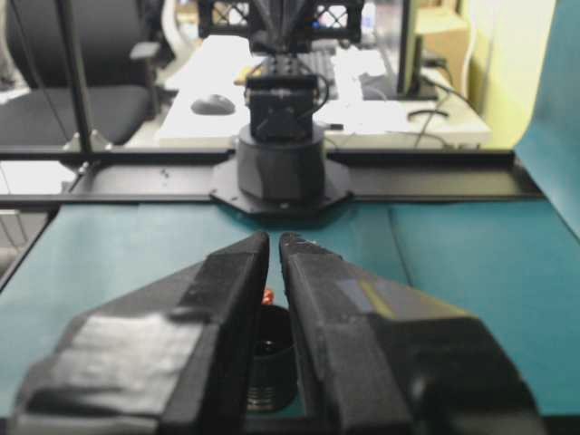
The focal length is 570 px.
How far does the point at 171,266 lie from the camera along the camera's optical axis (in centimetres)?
68.4

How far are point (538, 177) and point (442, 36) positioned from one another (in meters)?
1.253

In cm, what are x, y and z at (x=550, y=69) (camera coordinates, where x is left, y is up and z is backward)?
(-38.9, 27.3, -87.7)

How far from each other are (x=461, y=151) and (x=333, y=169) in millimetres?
251

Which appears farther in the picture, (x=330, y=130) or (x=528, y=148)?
(x=330, y=130)

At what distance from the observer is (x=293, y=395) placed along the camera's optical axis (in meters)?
0.458

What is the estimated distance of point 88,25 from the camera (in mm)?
2176

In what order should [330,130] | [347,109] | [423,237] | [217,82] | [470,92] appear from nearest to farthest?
1. [423,237]
2. [330,130]
3. [347,109]
4. [217,82]
5. [470,92]

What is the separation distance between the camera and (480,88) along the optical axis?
201.8cm

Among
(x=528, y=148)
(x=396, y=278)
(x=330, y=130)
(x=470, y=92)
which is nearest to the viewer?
(x=396, y=278)

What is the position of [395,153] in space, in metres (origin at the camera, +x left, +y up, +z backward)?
(-0.162, 0.157, -0.982)

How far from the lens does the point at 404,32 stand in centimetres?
123.3

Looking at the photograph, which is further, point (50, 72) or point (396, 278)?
point (50, 72)

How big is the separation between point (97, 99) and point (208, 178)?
1510 millimetres

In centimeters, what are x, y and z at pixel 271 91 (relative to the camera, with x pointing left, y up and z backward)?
(3.7, 18.8, -69.5)

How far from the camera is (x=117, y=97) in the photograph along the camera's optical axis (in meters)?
2.238

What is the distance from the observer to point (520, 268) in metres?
0.692

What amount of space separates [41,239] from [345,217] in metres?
0.411

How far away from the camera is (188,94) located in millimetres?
1424

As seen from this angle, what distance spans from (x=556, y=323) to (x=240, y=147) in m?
0.457

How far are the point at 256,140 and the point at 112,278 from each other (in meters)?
0.261

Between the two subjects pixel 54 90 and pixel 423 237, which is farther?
pixel 54 90

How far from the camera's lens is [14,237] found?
77.5cm
